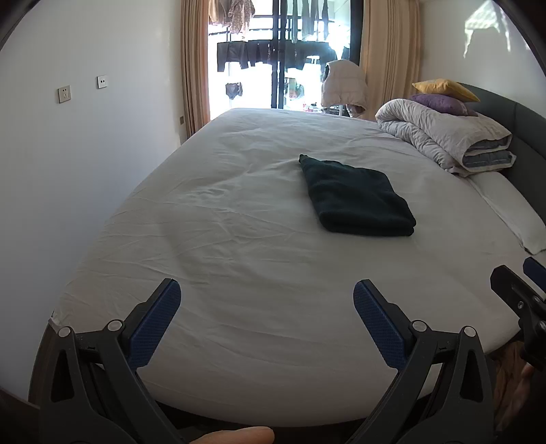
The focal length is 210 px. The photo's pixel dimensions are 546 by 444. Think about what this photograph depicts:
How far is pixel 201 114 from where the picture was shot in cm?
216.9

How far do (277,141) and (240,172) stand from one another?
1.119 feet

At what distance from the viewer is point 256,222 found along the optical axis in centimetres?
42.7

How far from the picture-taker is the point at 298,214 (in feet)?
1.489

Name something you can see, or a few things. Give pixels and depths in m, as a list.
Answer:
- dark green garment (356, 196): 0.462 m
- white bed sheet (238, 239): 0.388 m

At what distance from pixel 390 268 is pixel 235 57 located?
388.3 centimetres

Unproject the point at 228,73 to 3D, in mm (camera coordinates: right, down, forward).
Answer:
(-700, -2574, 2988)

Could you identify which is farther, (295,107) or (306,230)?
(295,107)

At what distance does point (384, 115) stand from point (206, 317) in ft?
5.762

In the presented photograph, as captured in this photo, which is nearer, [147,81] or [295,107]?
[147,81]

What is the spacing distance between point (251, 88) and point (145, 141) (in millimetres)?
2380

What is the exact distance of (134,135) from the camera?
53.10 inches

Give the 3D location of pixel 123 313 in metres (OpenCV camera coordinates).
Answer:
(-0.228, 0.145, 0.250)

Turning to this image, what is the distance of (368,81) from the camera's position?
200.2 cm

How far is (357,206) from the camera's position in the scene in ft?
1.423

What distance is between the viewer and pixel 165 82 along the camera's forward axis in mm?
1575

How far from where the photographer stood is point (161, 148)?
5.938ft

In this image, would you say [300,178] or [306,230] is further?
[300,178]
